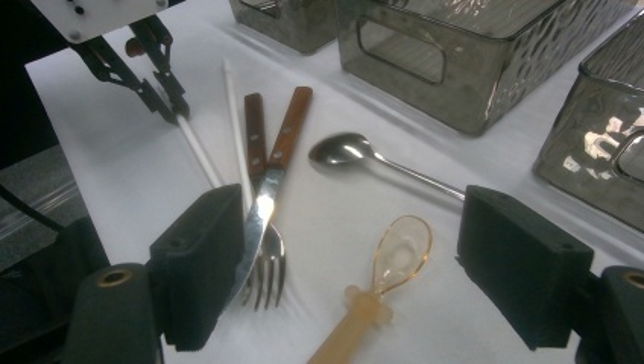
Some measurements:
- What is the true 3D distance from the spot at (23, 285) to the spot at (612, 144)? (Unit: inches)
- Straight line: 16.8 inches.
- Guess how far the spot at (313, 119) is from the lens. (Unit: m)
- Around 0.280 meters.
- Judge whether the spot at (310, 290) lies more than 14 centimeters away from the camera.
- Yes
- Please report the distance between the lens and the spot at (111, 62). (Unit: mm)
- The spot at (111, 62) sits about 255 millimeters away.
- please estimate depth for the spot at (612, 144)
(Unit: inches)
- It's 6.5 inches away.
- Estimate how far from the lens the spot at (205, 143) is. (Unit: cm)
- Maybe 28.0 centimeters.
